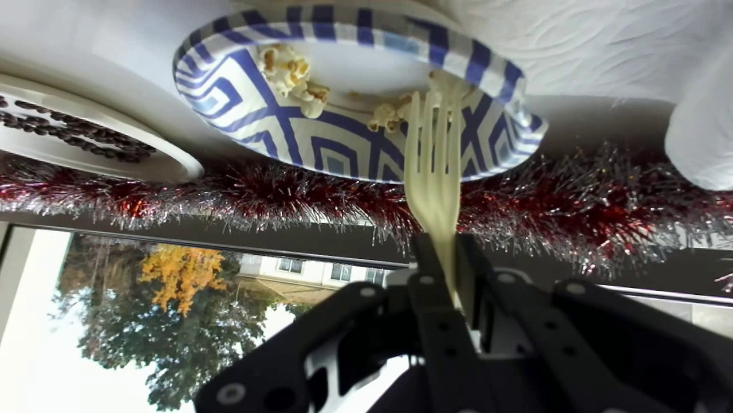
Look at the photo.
In the actual world, the point at <322, 116> is how far from the pale cream fork @ <432, 172>?
A) 0.132 m
B) 0.086 m
Answer: B
Is the gap between the camera and the point at <326, 125> smaller than 0.5 m?
A) No
B) Yes
Answer: B
Looking at this photo, what's the depth of the pale cream fork @ <432, 172>?
A) 0.108 m
B) 0.171 m
Answer: B
If I'm looking through this camera, how far away is the point at <539, 292>?
A) 0.062 m
B) 0.120 m
C) 0.235 m
Answer: B
From where this photo was taken, how far away is the point at <322, 116>?
A) 0.230 m
B) 0.497 m
Answer: A
What distance separates the point at <556, 163> from the camera?
A) 0.141 m
B) 0.260 m
C) 0.479 m
Answer: B
Quick one: depth of the point at <519, 291>?
A) 0.118 m
B) 0.171 m
Answer: A
